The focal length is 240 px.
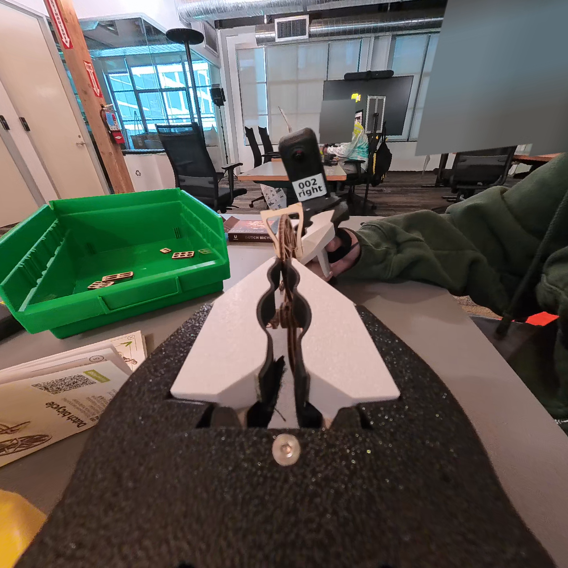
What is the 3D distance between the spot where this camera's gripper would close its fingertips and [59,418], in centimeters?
17.8

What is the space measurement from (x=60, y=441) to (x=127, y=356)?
0.236 feet

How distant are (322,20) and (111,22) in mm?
3640

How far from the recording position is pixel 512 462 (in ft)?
0.503

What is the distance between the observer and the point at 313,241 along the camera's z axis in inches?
8.31

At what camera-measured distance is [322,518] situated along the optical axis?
4.1cm

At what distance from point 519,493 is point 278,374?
167mm

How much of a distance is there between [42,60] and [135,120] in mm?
1569

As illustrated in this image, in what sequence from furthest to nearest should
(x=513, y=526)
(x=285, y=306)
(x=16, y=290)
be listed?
(x=16, y=290), (x=285, y=306), (x=513, y=526)

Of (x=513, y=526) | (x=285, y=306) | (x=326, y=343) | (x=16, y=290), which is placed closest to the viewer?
(x=513, y=526)

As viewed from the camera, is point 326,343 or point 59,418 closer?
point 326,343

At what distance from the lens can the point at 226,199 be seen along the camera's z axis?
84.90 inches

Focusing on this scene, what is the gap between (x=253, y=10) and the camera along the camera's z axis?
3908 mm

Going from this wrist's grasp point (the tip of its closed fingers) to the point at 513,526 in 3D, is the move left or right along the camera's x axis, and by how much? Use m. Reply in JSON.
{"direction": "right", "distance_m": 0.041}

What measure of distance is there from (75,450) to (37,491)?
0.077 feet

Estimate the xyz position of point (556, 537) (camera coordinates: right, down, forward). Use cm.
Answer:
(14.2, 13.2, 12.4)

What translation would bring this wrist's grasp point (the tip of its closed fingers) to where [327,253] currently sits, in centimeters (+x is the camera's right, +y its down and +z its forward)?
(4.9, -1.9, 11.4)

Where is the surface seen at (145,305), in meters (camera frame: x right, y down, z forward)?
(-0.165, 0.026, 0.284)

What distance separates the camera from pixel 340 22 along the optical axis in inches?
177.20

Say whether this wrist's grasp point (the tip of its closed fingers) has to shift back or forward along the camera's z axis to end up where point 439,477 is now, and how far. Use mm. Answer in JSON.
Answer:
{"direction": "back", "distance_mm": 106}

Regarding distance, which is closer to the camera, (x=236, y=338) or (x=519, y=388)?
(x=236, y=338)

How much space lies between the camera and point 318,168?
0.954 feet

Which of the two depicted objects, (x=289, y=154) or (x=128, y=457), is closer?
(x=128, y=457)

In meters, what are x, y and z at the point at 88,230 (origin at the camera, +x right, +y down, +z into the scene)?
(-0.361, -0.099, 0.441)

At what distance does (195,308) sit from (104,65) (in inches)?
258.21

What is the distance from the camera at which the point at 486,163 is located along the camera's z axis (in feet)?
7.176

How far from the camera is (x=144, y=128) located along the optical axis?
16.074ft
